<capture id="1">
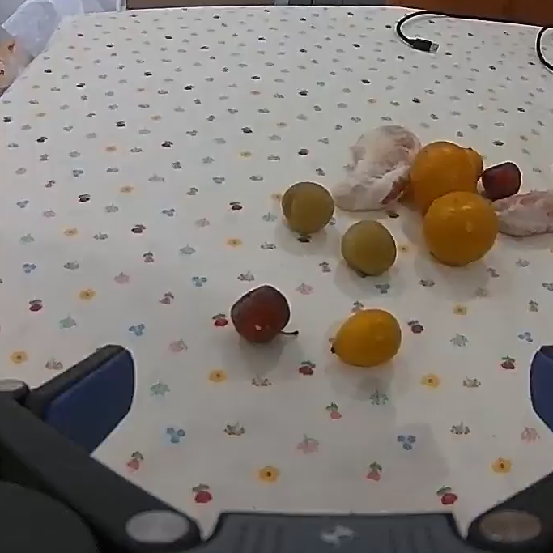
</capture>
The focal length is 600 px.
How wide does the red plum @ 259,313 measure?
1.0 in, roughly.
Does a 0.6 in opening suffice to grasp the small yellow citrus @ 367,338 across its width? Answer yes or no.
no
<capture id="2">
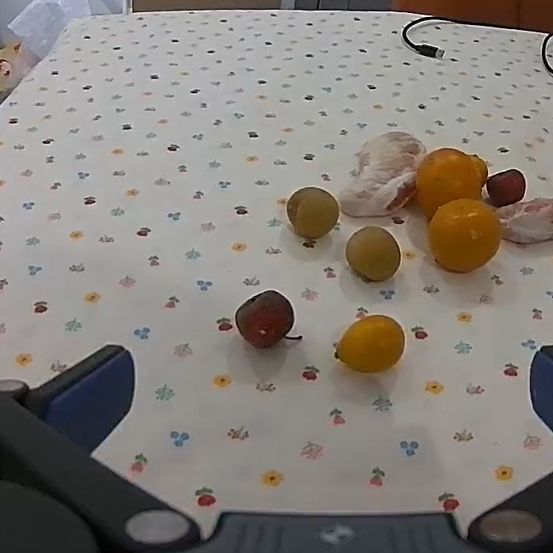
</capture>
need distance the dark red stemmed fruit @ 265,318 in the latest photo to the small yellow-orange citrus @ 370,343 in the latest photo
roughly 1.8 in
